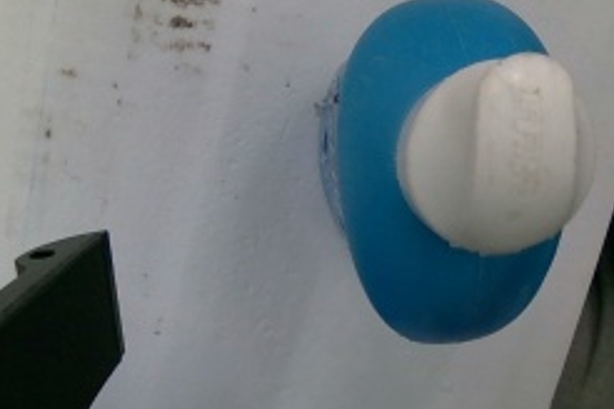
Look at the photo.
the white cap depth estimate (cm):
9
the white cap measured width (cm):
3
